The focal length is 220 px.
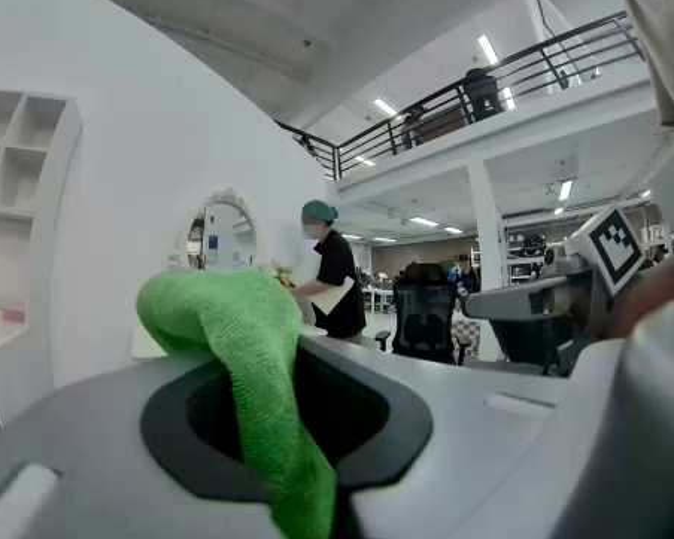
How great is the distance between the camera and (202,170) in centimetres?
118.9

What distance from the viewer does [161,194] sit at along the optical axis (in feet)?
3.342

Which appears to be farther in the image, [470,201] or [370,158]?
[470,201]

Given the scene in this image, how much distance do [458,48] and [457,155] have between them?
8.212 feet

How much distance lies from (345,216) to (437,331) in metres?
4.036

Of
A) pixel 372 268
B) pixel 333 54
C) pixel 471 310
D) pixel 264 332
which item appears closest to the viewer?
pixel 264 332

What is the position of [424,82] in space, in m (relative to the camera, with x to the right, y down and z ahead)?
(2.081, -3.787, 3.785)

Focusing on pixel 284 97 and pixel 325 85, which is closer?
pixel 325 85

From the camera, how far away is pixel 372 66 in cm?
338.4

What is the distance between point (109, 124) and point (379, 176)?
3.883 meters

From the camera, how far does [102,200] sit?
2.532ft

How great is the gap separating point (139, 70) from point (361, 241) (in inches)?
247.95

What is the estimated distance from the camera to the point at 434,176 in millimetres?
3256

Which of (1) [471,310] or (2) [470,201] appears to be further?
(2) [470,201]

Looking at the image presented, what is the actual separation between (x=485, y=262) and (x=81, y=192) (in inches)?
155.61

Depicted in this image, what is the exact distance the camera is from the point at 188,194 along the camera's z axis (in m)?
1.137

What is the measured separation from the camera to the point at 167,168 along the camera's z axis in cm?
102.7

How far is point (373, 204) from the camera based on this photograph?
16.376ft

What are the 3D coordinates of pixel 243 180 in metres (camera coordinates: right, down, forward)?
(-0.651, -0.630, 1.414)

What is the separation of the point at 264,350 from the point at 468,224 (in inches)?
310.70

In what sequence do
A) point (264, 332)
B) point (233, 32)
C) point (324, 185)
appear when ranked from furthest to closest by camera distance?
1. point (233, 32)
2. point (324, 185)
3. point (264, 332)

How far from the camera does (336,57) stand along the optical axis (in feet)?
11.731

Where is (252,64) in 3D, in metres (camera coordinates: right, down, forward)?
(-1.661, -4.577, 3.491)
